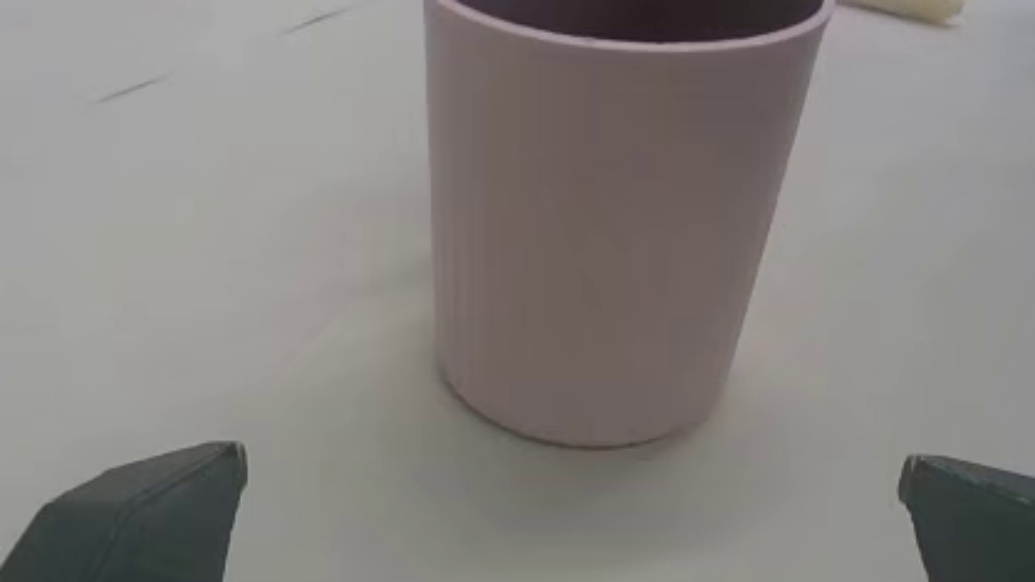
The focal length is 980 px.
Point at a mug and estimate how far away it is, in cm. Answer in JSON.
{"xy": [620, 177], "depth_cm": 17.3}
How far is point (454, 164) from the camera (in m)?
0.188
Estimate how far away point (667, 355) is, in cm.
20.0
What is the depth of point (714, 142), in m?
0.172
